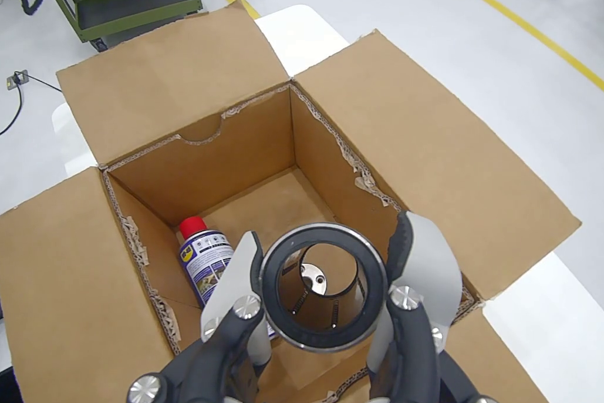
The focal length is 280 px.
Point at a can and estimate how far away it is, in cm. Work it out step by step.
Location: (206, 257)
Endpoints: (183, 268), (231, 246)
Span in the image = sqrt((231 - 183)^2 + (268 - 246)^2) = 53 px
Real span ≈ 6.2 cm
Distance from the camera = focal length * real span / span in the image = 280 * 6.2 / 53 = 32.8 cm
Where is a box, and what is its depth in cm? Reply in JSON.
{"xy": [193, 138], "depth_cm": 31.3}
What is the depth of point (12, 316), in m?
0.22
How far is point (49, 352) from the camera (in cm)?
20.9
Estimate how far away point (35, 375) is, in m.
0.20
